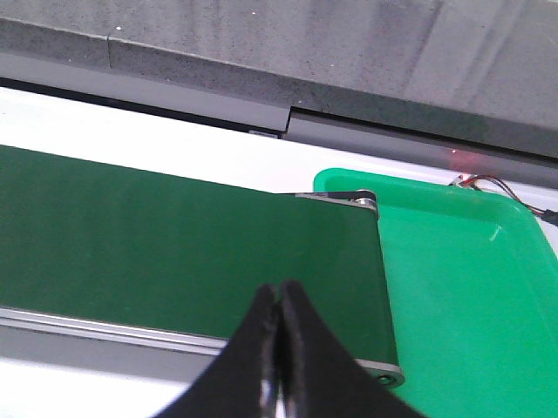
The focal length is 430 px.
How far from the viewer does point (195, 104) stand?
1.800 feet

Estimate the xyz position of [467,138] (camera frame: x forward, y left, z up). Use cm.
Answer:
(54.3, -24.1, 7.5)

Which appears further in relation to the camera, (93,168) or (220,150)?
(220,150)

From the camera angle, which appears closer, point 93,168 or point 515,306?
point 93,168

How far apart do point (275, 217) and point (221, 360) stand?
0.294m

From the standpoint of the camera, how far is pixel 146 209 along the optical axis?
0.349m

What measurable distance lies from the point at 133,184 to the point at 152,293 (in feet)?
0.361

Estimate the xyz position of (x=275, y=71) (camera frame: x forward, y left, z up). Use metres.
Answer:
(0.503, 0.001, 0.149)

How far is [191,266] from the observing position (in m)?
0.319

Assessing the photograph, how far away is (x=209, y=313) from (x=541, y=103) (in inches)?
20.87

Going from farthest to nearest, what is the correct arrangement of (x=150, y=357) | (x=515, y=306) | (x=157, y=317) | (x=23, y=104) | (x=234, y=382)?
1. (x=23, y=104)
2. (x=515, y=306)
3. (x=150, y=357)
4. (x=157, y=317)
5. (x=234, y=382)

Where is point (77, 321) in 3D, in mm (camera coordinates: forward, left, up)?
(275, 126, -78)

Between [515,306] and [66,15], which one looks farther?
[66,15]

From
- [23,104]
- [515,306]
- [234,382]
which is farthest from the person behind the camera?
[23,104]

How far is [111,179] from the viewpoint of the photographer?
1.199 feet

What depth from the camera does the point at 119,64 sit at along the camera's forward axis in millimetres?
503

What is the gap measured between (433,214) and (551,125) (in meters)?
0.187

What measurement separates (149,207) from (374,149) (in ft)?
1.100

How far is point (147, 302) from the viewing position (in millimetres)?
291

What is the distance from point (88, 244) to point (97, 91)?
11.80 inches

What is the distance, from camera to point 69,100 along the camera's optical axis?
21.48 inches

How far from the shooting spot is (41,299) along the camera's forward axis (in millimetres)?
279

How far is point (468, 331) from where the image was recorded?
0.399 meters
